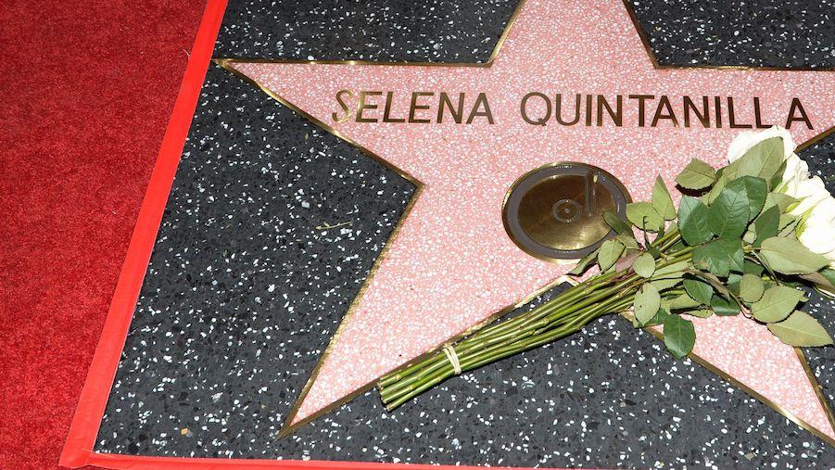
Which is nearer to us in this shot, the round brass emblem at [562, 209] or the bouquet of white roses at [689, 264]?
The bouquet of white roses.
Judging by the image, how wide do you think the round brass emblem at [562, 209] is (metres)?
0.147 m.
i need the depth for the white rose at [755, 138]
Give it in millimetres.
1198 mm.
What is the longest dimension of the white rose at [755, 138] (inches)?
2.6 in.
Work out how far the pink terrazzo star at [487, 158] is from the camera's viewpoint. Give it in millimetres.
1436 mm.
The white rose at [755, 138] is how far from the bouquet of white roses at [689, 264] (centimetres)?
14.2 cm.
